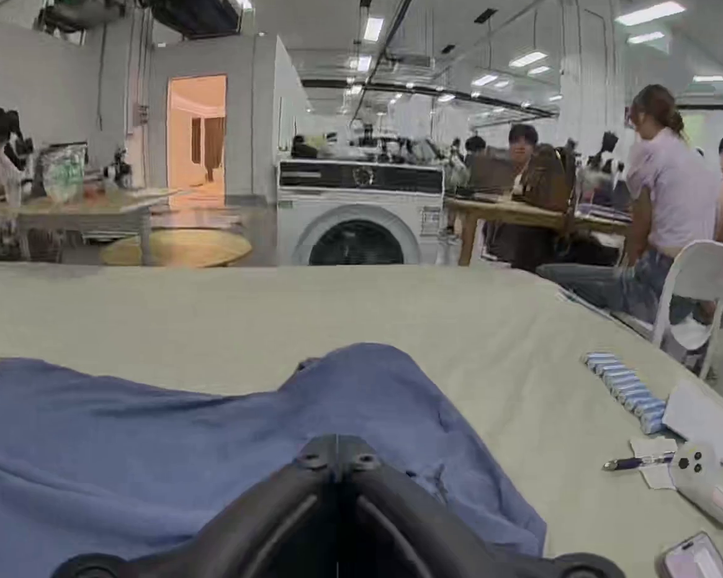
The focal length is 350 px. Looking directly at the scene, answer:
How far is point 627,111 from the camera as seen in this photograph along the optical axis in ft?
15.767

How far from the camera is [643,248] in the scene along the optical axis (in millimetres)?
1003

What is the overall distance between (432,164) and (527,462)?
4.331ft

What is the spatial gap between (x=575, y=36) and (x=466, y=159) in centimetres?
604.4

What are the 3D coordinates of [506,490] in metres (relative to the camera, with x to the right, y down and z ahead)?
(0.135, 0.184, 0.274)

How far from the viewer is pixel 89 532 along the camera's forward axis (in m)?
0.187

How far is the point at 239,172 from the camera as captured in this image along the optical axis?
18.756ft

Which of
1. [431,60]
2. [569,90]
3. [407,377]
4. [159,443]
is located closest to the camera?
[159,443]

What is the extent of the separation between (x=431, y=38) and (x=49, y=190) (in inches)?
313.00

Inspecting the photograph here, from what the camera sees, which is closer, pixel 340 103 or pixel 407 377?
pixel 407 377

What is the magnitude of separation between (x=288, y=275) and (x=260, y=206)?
532.6 cm

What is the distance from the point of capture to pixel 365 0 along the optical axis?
5177 millimetres

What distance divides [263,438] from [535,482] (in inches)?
11.03

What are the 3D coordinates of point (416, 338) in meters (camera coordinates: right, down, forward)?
(0.092, 0.083, 0.579)

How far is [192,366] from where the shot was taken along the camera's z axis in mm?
451

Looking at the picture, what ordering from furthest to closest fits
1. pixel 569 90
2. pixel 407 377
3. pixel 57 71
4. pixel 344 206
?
1. pixel 569 90
2. pixel 57 71
3. pixel 344 206
4. pixel 407 377

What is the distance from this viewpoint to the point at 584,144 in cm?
507.2

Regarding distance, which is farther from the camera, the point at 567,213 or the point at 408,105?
the point at 408,105

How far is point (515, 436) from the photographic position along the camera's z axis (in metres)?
0.360

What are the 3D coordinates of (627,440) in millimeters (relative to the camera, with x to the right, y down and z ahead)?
(337, 189, 337)

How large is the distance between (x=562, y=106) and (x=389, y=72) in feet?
11.972

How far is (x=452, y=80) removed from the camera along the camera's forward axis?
22.482 feet

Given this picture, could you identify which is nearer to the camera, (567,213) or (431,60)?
(567,213)
